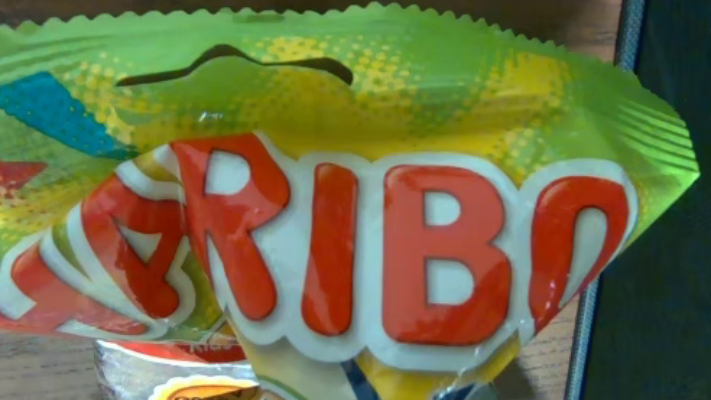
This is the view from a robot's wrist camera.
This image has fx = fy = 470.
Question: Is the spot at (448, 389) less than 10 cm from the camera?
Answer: yes

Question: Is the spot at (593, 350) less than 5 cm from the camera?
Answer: no

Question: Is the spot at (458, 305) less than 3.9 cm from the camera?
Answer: no

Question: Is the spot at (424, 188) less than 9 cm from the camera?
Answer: yes

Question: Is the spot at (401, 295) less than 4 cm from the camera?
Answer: no

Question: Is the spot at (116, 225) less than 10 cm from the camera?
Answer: yes

